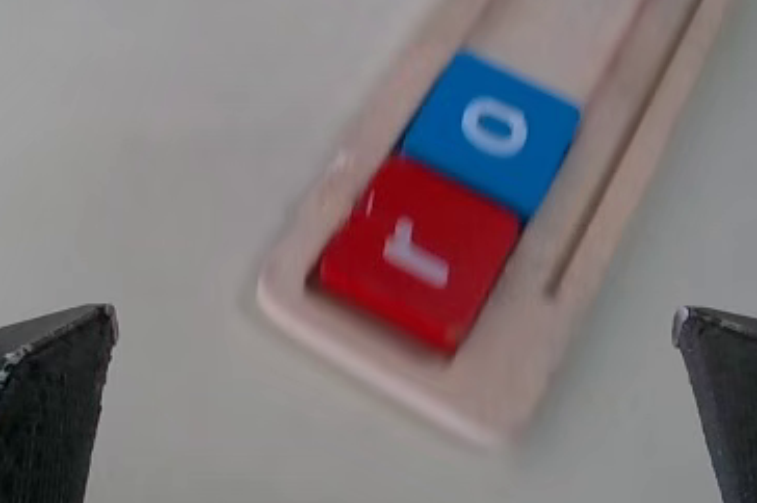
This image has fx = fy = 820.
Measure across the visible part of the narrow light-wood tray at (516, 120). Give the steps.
Physical span ~ 5.9 cm
Edges: (400, 54), (642, 192)
Span in pixels = sqrt((642 - 400)**2 + (192 - 54)**2) = 279 px
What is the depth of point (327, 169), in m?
0.167
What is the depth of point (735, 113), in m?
0.180
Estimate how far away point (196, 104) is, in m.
0.169
